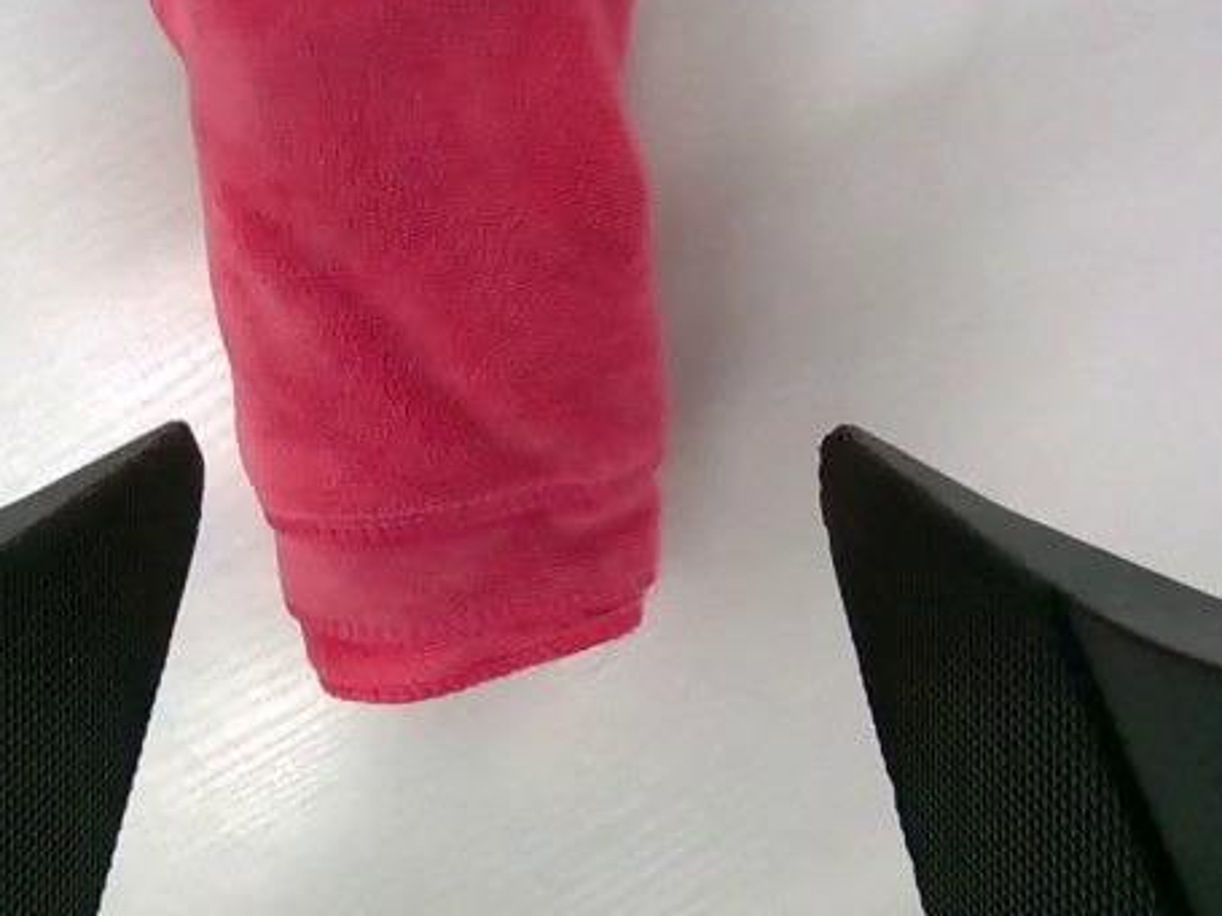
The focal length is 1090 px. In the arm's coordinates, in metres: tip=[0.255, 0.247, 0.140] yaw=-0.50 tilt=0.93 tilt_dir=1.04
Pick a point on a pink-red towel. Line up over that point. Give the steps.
Pink-red towel: pixel (423, 186)
Going straight down, the gripper lands at: (498, 401)
Gap right in the picture ≈ -0.016 m
Gap up in the picture ≈ 0.045 m
Picture right, in the arm's axes = (cos(yaw), sin(yaw)) = (cos(-0.50), sin(-0.50)) = (0.878, -0.479)
Picture up, in the arm's axes = (-sin(yaw), cos(yaw)) = (0.479, 0.878)
Move = gap right × picture right + gap up × picture up = -0.016 × (0.878, -0.479) + 0.045 × (0.479, 0.878) = (0.008, 0.047) m
New position = tip + move = (0.255, 0.247) + (0.008, 0.047) = (0.263, 0.294) m
Length of the move = √(0.008² + 0.047²) = 0.048 m
Already lined up (within 0.02 m)? 0.048 ≥ 0.02, so no
